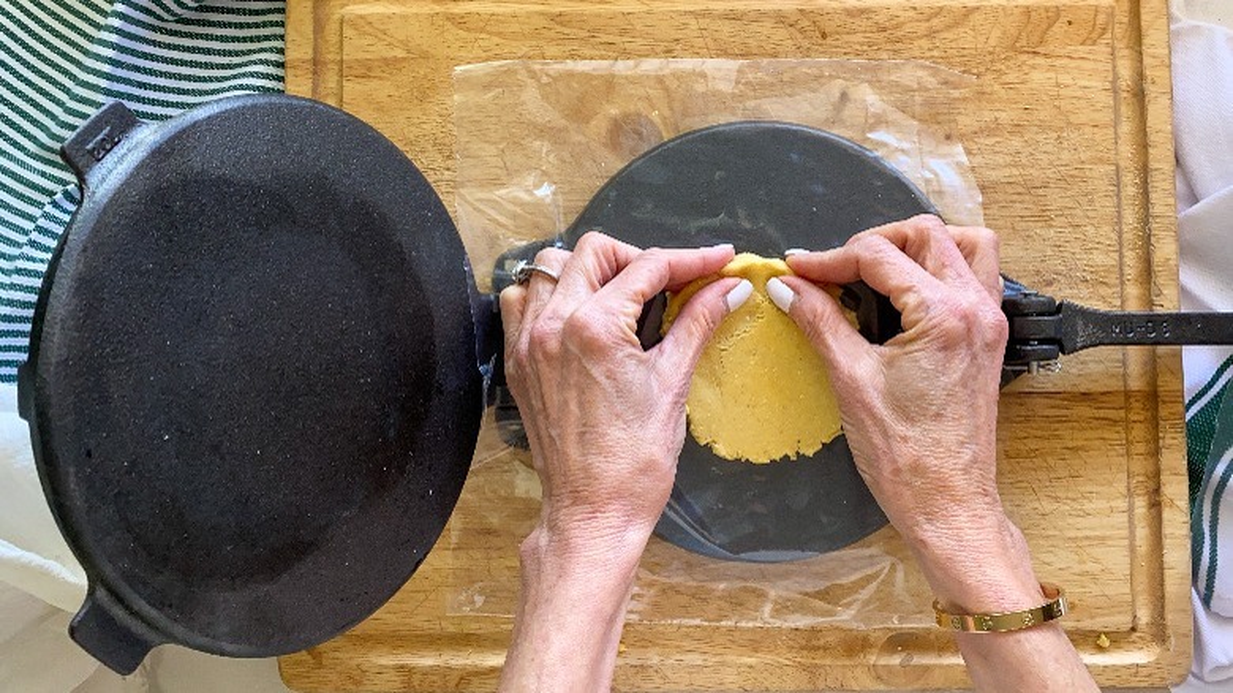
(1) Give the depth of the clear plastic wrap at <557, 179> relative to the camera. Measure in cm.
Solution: Somewhere near 72.5 centimeters.
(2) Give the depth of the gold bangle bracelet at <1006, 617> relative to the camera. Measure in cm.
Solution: Somewhere near 62.0 centimeters.
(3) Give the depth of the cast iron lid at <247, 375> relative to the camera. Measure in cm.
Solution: Somewhere near 57.4 centimeters.
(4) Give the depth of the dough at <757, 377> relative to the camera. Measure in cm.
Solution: Somewhere near 67.4 centimeters.
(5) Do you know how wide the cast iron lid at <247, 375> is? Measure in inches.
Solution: It measures about 8.6 inches.
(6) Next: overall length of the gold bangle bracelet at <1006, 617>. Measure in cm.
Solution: Probably 5.5 centimeters.
